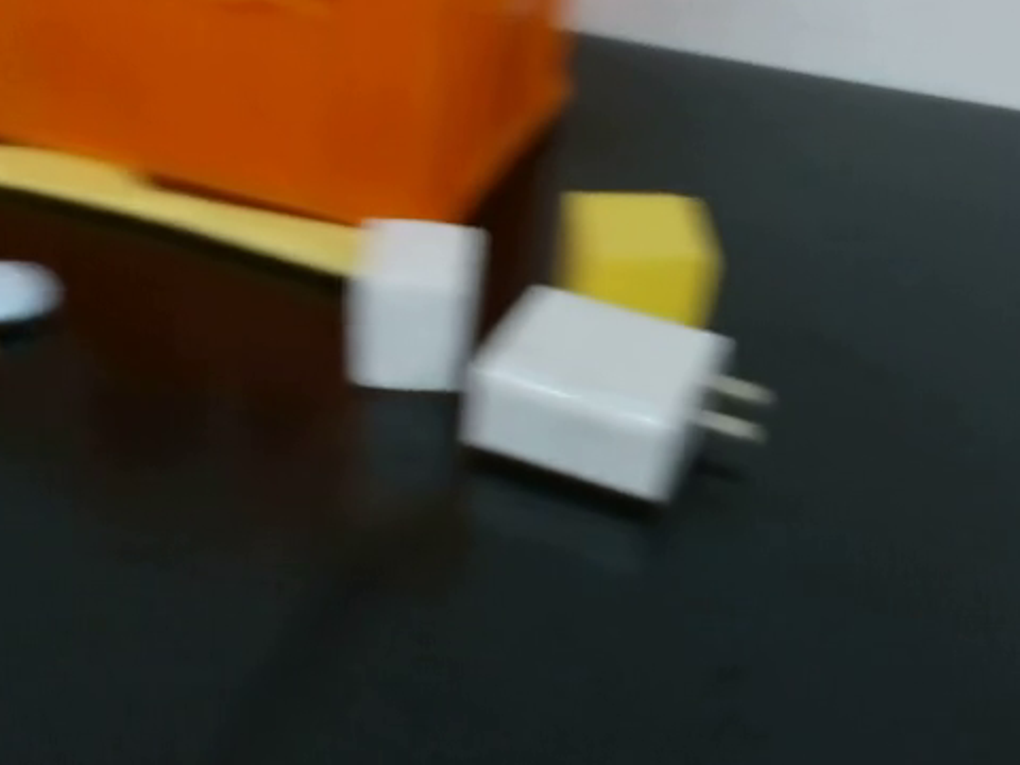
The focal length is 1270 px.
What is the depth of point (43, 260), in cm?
36.0
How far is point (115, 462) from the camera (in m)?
0.303
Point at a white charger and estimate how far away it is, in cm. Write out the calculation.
Pixel: (596, 392)
Edges: (593, 483), (641, 313)
Size in the image = √((641 - 593)² + (483 - 313)²) = 177 px
Real size ≈ 4.8 cm
Depth = focal length · real size / size in the image = 1270 · 4.8 / 177 = 34.4 cm
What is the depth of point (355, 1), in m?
0.343
